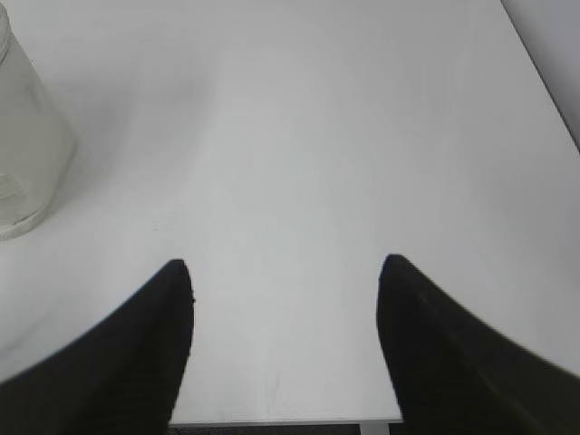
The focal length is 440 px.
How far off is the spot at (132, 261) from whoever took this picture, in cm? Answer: 36.6cm
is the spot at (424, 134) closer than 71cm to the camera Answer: yes
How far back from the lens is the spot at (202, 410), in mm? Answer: 300mm
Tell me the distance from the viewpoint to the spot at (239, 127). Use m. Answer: 0.451m
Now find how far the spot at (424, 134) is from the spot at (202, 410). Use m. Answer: 0.312m
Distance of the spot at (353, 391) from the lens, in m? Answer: 0.304m
